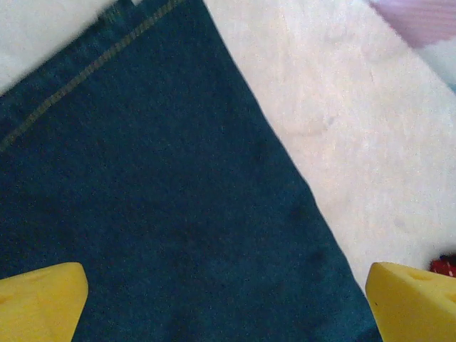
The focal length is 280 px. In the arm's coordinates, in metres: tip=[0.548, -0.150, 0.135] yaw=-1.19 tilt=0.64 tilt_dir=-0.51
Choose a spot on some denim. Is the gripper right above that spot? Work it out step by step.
Denim: at (157, 199)
Going straight down, the gripper lands at: (145, 217)
Error right in the image ≈ 0.009 m
Error up in the image ≈ 0.011 m
Image right, in the arm's axes = (cos(yaw), sin(yaw)) = (cos(-1.19), sin(-1.19)) = (0.372, -0.928)
Image up, in the arm's axes = (-sin(yaw), cos(yaw)) = (0.928, 0.372)
Move = error right * image right + error up * image up = 0.009 * (0.372, -0.928) + 0.011 * (0.928, 0.372) = (0.014, -0.004) m
New position = tip + move = (0.548, -0.150) + (0.014, -0.004) = (0.562, -0.154) m
Length of the move = sqrt(0.014^2 + (-0.004)^2) = 0.015 m
Lined up (within 0.02 m)? 0.015 < 0.02, so yes
